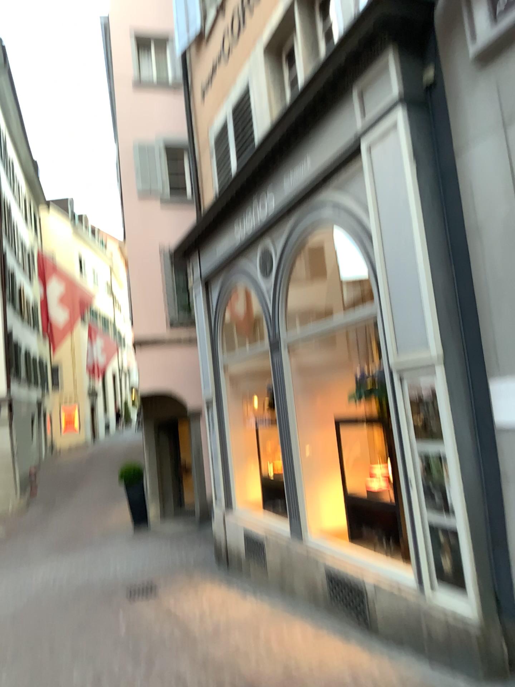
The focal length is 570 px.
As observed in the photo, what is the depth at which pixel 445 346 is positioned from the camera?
361 cm

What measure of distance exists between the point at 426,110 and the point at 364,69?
62 cm

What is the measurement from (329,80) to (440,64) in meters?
0.89

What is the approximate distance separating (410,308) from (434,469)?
1.07 m

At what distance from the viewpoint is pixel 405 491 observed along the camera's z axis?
3.91 m

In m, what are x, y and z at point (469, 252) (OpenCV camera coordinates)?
(1.35, -0.53, 3.61)

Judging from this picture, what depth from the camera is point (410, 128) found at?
3.78 meters

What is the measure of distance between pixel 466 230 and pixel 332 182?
138cm

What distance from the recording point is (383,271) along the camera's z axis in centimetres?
409

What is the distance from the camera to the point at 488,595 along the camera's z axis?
3443mm

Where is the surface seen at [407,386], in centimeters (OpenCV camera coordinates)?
(103, 34, 387)

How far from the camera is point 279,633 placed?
4.59 metres

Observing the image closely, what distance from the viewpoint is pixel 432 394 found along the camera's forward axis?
12.2 feet

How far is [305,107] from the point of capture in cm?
462

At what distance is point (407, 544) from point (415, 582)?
0.87 feet

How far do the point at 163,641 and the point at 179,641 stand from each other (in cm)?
14

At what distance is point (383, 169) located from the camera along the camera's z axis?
3996mm

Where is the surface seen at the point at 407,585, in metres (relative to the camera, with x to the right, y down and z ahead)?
(1.10, 1.81, 4.15)
